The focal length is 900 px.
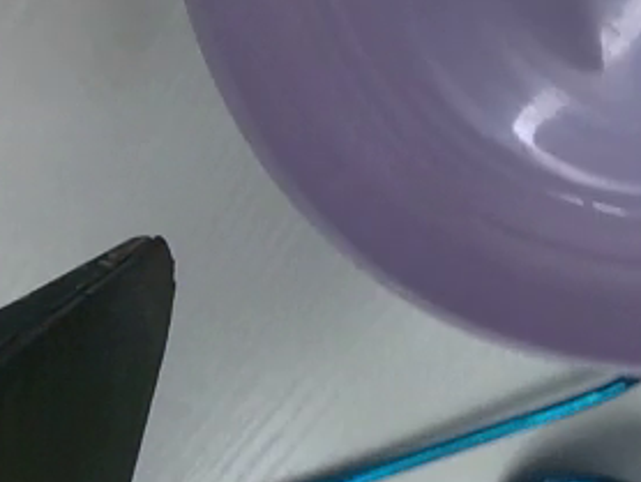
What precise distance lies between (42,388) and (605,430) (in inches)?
6.51

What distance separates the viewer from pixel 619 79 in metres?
0.17

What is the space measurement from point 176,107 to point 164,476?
0.350 feet

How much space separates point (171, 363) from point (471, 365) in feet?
0.23

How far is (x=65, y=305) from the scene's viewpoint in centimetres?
11.6

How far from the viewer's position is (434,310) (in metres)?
0.18

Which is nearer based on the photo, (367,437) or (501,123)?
(501,123)

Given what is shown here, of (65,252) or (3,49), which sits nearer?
(3,49)

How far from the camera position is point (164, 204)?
7.75 inches

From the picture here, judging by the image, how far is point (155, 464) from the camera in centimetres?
24.2

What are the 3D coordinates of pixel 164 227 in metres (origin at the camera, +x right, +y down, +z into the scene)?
(-0.033, -0.003, 0.200)

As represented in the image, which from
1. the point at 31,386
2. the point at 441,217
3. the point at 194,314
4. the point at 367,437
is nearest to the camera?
the point at 31,386

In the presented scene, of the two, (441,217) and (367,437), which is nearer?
(441,217)

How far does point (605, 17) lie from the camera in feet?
0.55

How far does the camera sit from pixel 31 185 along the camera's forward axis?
19.6 centimetres

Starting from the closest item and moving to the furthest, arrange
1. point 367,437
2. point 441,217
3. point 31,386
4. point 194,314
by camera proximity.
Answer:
point 31,386 → point 441,217 → point 194,314 → point 367,437

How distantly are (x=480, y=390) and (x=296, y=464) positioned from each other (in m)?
0.05

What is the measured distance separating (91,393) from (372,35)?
0.286 ft

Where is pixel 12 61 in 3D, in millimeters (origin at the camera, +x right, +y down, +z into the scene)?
(-60, -35, 179)

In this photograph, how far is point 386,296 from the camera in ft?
0.69

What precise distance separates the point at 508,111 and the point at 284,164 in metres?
0.05

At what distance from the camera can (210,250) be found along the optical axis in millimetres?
203

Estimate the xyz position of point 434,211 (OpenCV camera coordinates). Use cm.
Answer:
(2.4, -0.6, 18.7)
